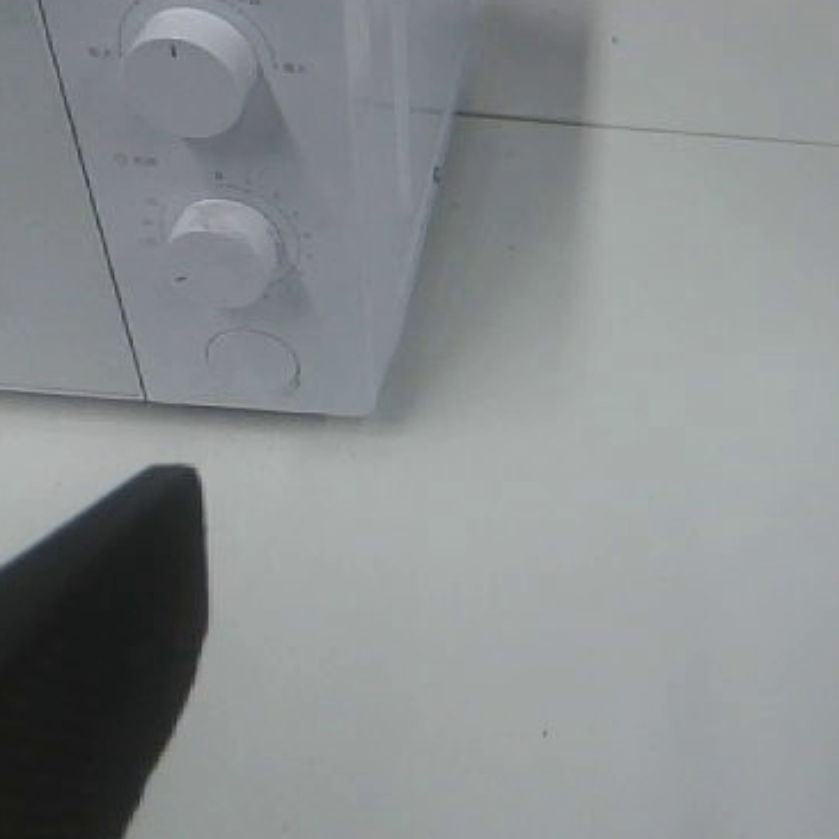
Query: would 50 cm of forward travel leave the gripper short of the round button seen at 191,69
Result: No
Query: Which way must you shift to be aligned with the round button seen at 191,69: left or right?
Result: left
